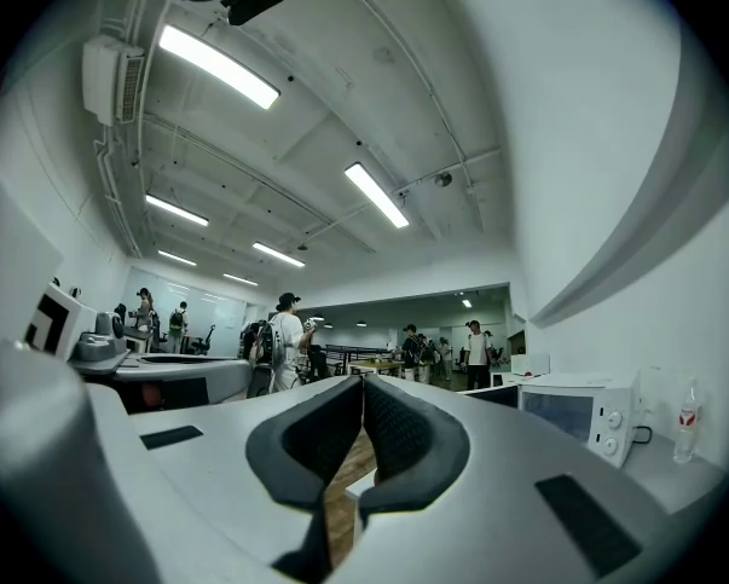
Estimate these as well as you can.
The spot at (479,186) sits 183 cm from the camera.
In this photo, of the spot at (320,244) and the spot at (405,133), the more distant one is the spot at (320,244).
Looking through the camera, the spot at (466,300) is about 493 cm away.
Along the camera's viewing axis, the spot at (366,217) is 316 cm out.
